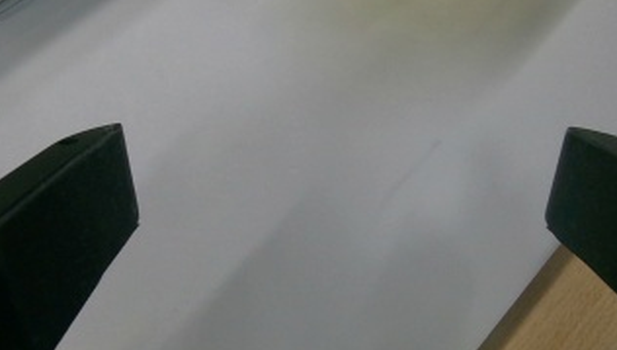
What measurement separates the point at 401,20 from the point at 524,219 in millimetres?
89

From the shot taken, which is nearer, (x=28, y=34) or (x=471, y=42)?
(x=471, y=42)

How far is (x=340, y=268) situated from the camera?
0.412 ft

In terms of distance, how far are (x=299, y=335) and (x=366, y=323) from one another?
19 mm

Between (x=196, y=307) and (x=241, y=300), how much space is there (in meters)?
0.014

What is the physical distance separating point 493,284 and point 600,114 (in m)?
0.067

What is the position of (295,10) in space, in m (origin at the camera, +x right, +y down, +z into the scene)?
(-0.005, -0.070, 0.176)

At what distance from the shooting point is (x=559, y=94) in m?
0.138

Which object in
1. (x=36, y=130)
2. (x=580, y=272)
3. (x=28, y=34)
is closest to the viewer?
(x=580, y=272)

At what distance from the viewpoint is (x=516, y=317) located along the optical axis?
0.116m

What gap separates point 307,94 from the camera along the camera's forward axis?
0.155 meters

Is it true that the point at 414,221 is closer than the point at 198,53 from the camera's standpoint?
Yes

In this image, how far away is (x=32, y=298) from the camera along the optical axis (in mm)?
64

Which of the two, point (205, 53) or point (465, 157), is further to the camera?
point (205, 53)

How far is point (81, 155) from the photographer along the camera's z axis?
0.248 ft

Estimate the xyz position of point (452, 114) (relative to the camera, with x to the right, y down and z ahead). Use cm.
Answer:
(4.9, -2.1, 14.2)

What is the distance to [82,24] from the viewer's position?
0.195m

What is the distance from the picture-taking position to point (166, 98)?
0.544 feet

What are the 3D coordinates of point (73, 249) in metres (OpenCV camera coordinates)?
(-0.040, 0.012, 0.072)

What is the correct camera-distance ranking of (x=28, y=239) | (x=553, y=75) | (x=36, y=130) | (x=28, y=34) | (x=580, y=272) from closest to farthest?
(x=28, y=239) < (x=580, y=272) < (x=553, y=75) < (x=36, y=130) < (x=28, y=34)

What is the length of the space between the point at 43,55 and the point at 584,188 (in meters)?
0.212

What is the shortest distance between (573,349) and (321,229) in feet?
0.242

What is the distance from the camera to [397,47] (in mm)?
158
